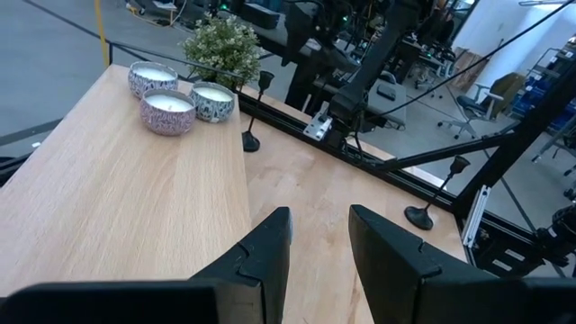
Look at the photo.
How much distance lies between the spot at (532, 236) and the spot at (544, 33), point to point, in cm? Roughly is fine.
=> ~507 cm
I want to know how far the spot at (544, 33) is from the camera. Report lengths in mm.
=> ~4191 mm
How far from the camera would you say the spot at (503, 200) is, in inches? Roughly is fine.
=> ~123 in
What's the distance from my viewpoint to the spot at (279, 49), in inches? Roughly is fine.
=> ~41 in
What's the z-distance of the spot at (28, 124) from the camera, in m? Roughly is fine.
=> ~1.64 m
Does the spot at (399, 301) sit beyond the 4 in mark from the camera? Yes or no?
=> no
